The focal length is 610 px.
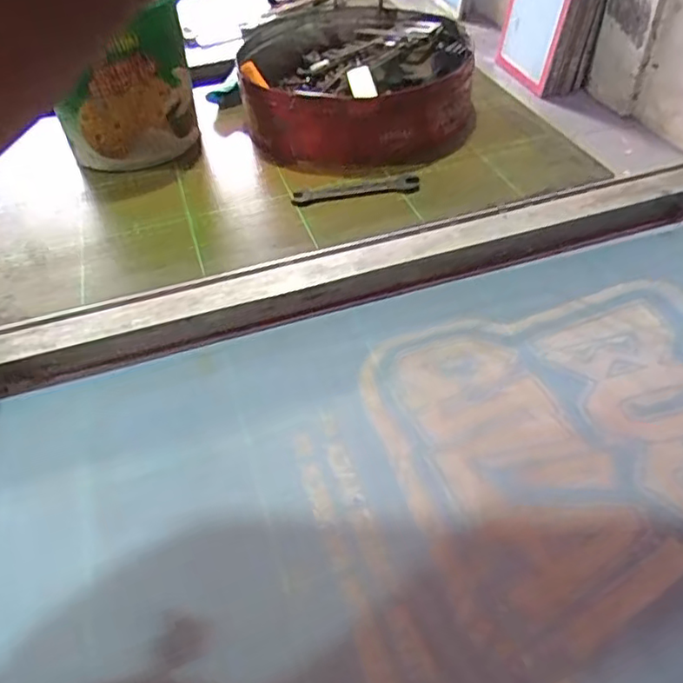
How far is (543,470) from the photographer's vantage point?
14.40 inches

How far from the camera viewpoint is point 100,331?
43.9cm

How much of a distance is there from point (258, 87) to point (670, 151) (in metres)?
2.173

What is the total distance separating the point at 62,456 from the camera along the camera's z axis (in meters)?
0.395

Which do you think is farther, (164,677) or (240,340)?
(240,340)

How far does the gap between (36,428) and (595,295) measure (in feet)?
1.358

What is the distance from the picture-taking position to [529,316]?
1.488 feet

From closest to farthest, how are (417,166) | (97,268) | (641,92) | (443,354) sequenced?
(443,354) < (97,268) < (417,166) < (641,92)

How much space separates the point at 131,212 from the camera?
0.604 metres

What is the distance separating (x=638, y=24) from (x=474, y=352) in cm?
236.9

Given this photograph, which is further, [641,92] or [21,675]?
[641,92]

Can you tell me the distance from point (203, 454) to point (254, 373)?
0.231 ft

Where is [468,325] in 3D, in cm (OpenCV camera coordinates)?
(9.5, -1.2, 45.5)

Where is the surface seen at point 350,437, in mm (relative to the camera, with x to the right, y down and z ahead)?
(6, 61, 388)

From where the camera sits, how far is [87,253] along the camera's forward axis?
1.815 ft

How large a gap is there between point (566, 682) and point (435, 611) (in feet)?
0.219

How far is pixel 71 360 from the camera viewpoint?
43.7cm

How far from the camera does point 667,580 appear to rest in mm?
317

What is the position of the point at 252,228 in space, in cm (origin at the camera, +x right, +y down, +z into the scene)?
(-8.4, -10.6, 57.5)

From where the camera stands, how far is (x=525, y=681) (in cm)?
28.8

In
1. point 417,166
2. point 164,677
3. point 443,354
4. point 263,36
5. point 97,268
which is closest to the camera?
point 164,677

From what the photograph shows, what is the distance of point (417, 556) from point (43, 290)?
1.275 ft

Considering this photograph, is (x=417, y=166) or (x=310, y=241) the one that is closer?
(x=310, y=241)
